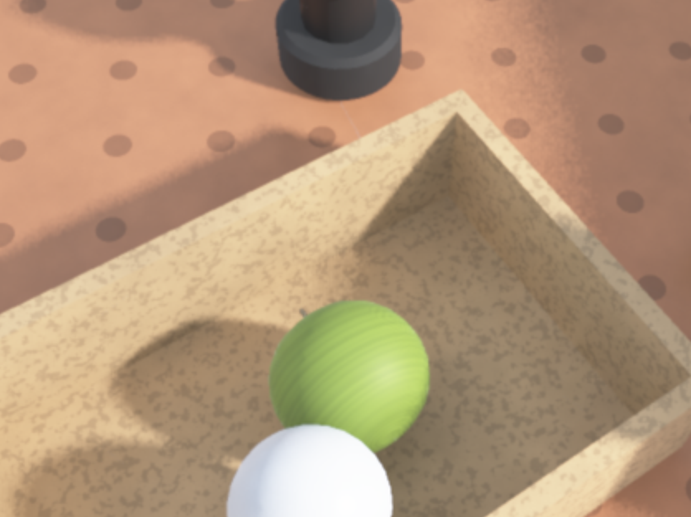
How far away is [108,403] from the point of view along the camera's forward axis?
49.2cm

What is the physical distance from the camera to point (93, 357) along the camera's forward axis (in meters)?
0.480

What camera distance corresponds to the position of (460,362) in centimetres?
49.7

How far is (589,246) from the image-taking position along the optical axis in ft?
1.469

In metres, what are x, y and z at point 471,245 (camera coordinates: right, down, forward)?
(0.070, -0.007, 0.536)

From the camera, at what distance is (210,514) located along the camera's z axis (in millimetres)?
460

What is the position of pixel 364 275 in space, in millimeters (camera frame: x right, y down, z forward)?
(11, 9, 528)

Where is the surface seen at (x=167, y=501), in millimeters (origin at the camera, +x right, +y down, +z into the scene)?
(-82, 113, 464)

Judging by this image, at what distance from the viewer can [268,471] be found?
382 millimetres

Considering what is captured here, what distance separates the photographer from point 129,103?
1.970ft

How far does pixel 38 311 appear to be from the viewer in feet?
1.437

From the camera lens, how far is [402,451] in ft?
1.550
